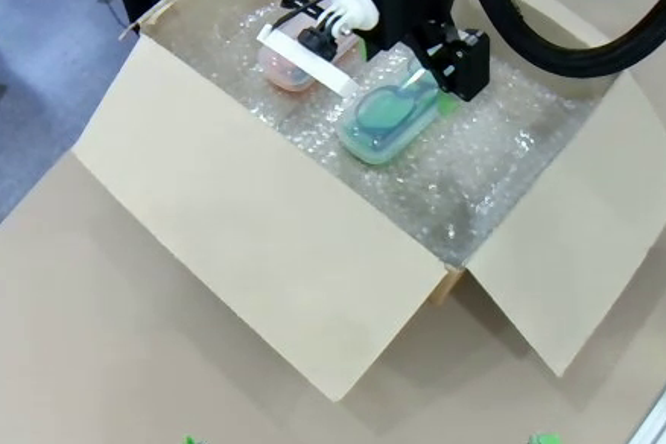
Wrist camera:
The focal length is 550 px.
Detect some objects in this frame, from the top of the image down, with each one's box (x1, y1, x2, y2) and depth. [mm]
clear bubble wrap: [157, 3, 599, 268]; 485 mm
pink plastic container: [258, 14, 359, 93]; 497 mm
teal plastic container: [338, 61, 452, 166]; 476 mm

